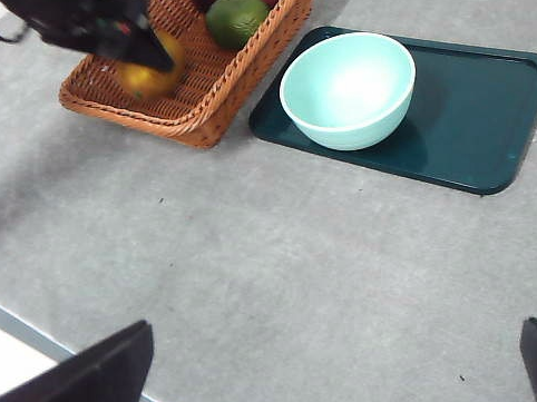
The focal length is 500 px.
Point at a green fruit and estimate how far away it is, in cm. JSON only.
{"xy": [234, 16], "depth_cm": 52.5}
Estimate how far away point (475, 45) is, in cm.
50.8
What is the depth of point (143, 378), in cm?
11.9
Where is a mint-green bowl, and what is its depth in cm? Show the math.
Pixel: (345, 90)
Edges: (304, 134), (397, 42)
Span in pixels = sqrt((397 - 304)^2 + (134 - 42)^2) = 131 px
Actual span ≈ 12.0 cm
Distance from the camera = focal length * actual span / span in pixels = 500 * 12.0 / 131 = 45.8 cm
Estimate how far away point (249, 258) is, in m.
0.430
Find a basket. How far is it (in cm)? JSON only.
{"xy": [195, 116], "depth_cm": 45.1}
